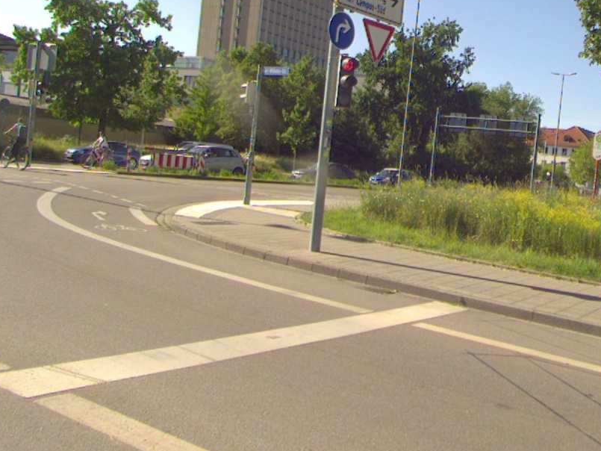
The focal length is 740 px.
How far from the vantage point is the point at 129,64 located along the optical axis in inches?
2189

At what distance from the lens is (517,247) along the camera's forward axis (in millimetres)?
13814

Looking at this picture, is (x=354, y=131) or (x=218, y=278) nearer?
(x=218, y=278)

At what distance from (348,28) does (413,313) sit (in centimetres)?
531

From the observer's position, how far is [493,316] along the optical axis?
9098 millimetres

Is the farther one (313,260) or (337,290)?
(313,260)

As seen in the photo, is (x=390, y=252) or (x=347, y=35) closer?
(x=347, y=35)

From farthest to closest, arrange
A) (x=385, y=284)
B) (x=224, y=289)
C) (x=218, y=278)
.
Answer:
(x=385, y=284) > (x=218, y=278) > (x=224, y=289)

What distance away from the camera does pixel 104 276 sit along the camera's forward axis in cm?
899

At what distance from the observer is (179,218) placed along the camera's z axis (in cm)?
1601

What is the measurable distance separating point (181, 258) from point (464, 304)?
4169mm

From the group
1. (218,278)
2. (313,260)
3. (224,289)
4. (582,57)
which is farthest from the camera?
(582,57)

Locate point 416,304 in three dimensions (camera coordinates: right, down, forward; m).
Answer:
(1.50, 0.96, 9.35)

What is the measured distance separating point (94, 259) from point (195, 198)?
1009cm

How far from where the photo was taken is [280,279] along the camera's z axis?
10.1 meters

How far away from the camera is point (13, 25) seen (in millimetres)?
52702

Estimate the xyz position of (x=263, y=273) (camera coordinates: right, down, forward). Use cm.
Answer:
(-48, 64, 1047)

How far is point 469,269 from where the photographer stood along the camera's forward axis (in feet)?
39.4

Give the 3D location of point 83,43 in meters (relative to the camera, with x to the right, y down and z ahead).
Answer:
(-14.39, -11.86, 51.63)

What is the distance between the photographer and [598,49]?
2483 cm

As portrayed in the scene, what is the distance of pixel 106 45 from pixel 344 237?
47297mm

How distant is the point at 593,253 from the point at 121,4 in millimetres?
51286

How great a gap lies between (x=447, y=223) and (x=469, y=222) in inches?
19.5
